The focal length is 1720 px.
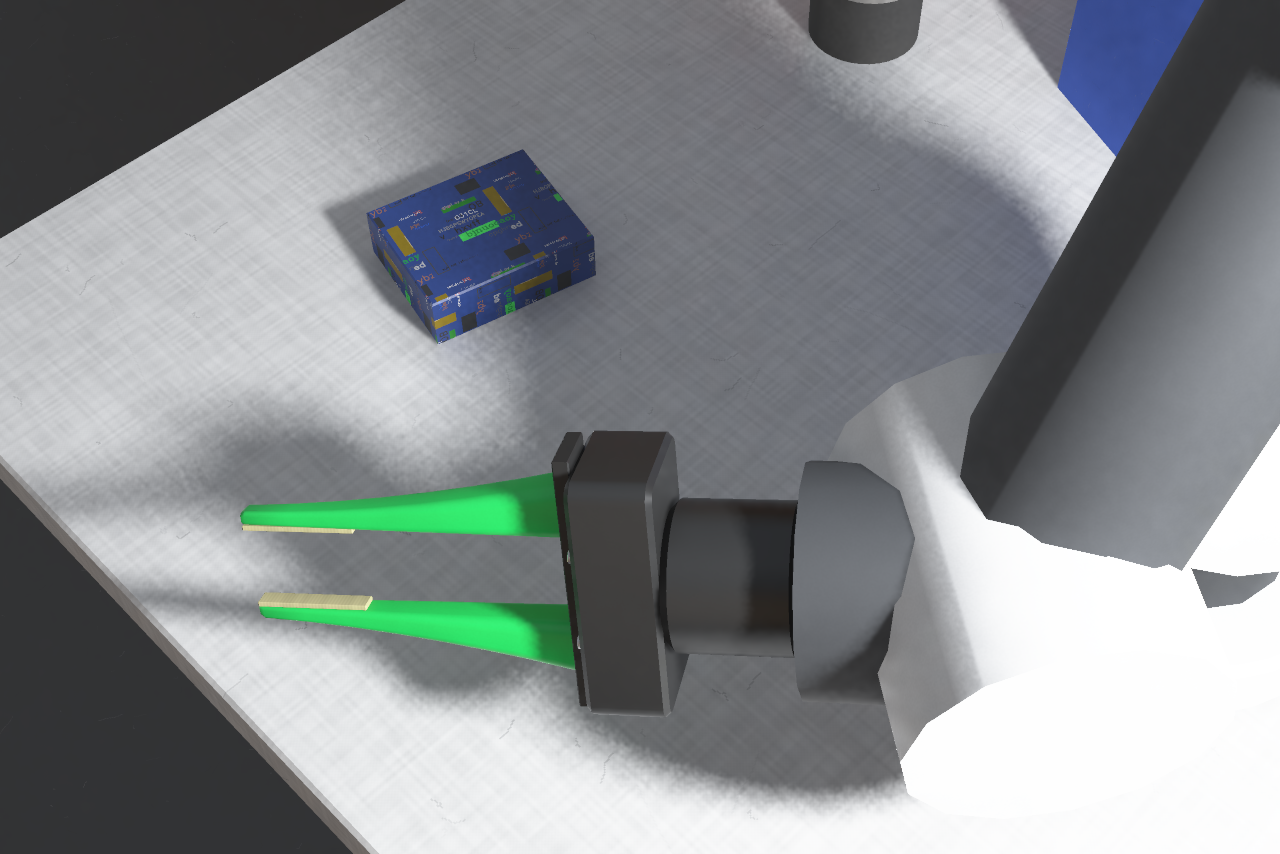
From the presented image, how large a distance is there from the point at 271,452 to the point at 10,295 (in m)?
0.168

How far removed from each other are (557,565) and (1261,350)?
1.088 feet

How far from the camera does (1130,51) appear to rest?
0.831 meters

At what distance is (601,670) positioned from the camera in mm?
587

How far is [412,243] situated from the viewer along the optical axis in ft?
2.635

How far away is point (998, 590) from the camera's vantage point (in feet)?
1.678

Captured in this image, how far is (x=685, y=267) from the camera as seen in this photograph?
0.830 metres

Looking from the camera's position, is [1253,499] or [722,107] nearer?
[1253,499]

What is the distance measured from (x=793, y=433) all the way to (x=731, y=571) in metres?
0.213

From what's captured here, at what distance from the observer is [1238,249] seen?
0.466 meters

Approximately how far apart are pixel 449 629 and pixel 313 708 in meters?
0.103

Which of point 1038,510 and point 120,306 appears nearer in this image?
point 1038,510

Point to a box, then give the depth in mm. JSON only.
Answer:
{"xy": [481, 245], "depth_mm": 802}

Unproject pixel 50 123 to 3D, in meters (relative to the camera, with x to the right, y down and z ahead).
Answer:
(-0.684, -0.352, 1.992)

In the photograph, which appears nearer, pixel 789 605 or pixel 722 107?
pixel 789 605

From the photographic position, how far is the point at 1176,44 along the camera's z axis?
0.794 m

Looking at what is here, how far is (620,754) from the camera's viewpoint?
67.0 cm

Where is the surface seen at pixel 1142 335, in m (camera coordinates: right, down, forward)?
(0.142, -0.026, 0.485)
